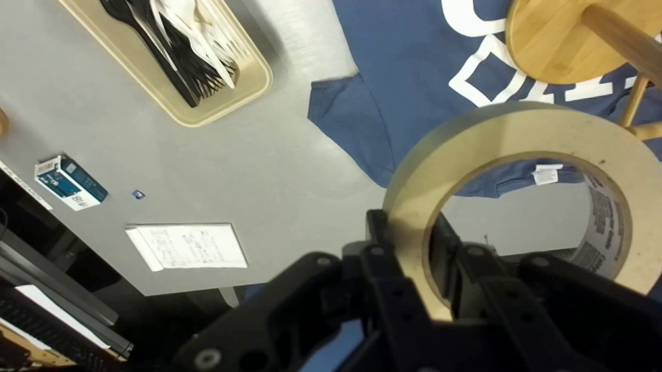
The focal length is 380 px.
What's the camera's distance to the surface at (x=170, y=338)?
207.9 cm
Quick one: depth of the tape @ (x=527, y=132)?
13.9 cm
Please tell me the depth of the surface at (x=183, y=336) as seen from the camera.
212.7 cm
If I'm looking through this camera, how far away is the surface at (x=258, y=205)?
65.2 cm
The surface at (x=475, y=103) is how far from the camera?
49.2 cm
Is the surface at (x=148, y=65) less than 80 cm away from where the picture was taken?
Yes
